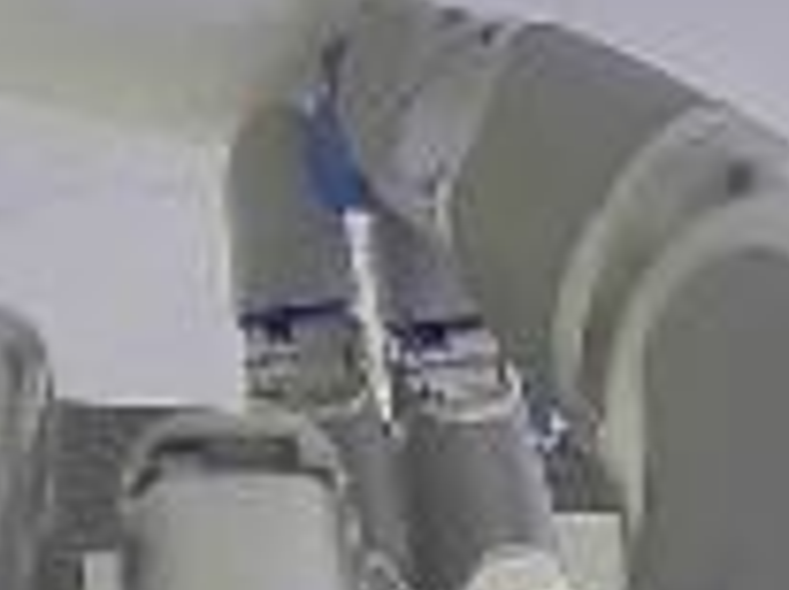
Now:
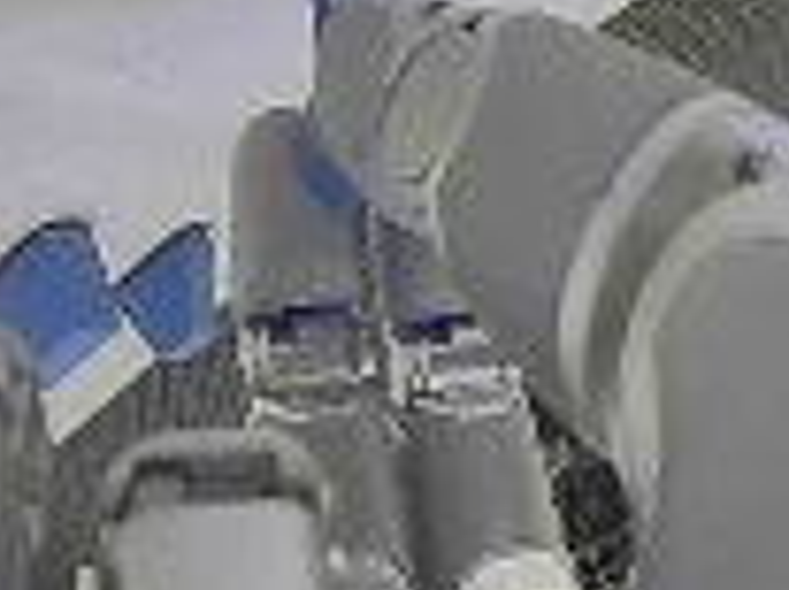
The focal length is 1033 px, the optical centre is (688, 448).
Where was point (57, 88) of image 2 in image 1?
out of view
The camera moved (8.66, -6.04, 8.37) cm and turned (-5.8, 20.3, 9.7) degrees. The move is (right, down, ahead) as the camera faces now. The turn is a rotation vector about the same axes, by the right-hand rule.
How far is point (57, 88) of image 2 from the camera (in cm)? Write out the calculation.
Same point in image 1: out of view, so can't triangulate
Estimated depth ≈ 12.0 cm
